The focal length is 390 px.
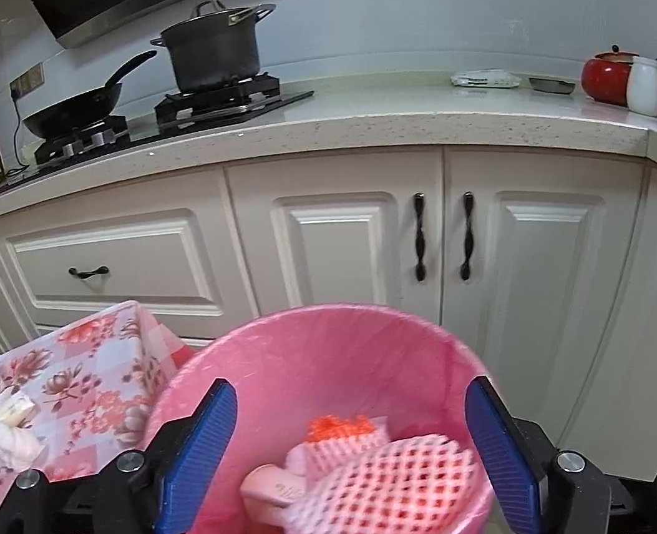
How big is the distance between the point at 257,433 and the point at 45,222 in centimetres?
64.3

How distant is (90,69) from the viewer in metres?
1.020

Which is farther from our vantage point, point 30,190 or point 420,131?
point 30,190

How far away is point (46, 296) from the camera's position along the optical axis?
76.5cm

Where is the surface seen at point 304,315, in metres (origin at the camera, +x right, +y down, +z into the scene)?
(-0.020, 0.041, 0.327)

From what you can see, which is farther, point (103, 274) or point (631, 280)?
point (103, 274)

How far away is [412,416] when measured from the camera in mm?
337

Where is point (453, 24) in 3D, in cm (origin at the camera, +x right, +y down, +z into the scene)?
(30.8, -62.7, 80.8)

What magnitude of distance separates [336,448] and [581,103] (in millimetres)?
688

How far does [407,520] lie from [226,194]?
479mm

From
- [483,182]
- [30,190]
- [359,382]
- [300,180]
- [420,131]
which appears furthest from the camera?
[30,190]

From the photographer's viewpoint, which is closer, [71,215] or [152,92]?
[71,215]

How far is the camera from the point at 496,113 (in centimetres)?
38.2

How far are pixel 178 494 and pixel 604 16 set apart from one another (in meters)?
1.221

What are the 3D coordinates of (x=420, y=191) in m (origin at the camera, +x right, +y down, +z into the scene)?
(0.117, -0.098, 0.478)

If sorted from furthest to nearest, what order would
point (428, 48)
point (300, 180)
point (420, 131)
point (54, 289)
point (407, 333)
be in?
1. point (428, 48)
2. point (54, 289)
3. point (300, 180)
4. point (420, 131)
5. point (407, 333)

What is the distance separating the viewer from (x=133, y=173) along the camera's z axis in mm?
513

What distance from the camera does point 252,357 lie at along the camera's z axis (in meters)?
0.323

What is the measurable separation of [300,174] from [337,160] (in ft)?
0.180

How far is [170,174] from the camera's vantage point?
52.9 centimetres

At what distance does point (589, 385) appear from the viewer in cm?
56.9

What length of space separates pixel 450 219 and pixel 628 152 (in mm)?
263

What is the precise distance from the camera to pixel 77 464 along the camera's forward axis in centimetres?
27.2
